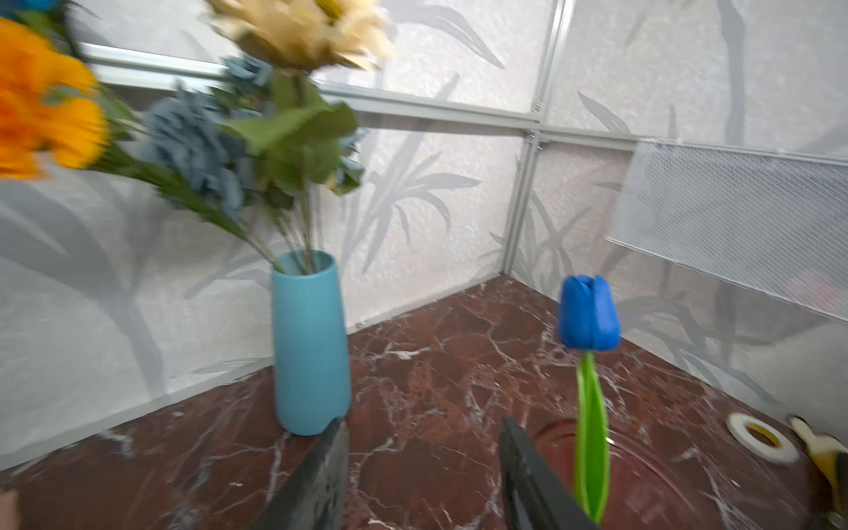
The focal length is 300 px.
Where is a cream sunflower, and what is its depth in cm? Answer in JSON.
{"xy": [298, 32], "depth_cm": 12.5}
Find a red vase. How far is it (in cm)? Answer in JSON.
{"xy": [637, 445], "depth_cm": 42.8}
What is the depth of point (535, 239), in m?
0.837
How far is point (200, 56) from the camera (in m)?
0.342
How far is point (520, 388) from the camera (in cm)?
49.8
